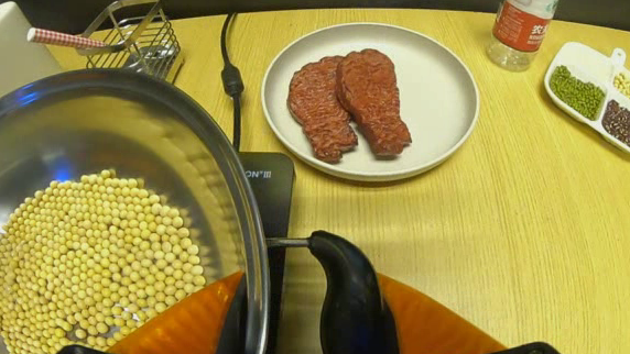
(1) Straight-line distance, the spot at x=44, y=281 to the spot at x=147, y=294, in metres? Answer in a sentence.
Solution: The spot at x=147, y=294 lies at a distance from the spot at x=44, y=281 of about 0.083 m.
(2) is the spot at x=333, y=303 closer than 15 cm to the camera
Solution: Yes
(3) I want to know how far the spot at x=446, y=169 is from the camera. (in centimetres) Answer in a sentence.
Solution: The distance from the camera to the spot at x=446, y=169 is 29.9 cm.
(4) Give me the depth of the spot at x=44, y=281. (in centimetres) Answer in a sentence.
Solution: The spot at x=44, y=281 has a depth from the camera of 18.0 cm.
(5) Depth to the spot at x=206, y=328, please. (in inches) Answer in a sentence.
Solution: In this image, the depth of the spot at x=206, y=328 is roughly 3.9 in.
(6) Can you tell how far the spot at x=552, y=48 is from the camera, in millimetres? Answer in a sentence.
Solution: From the lens, the spot at x=552, y=48 is about 367 mm away.
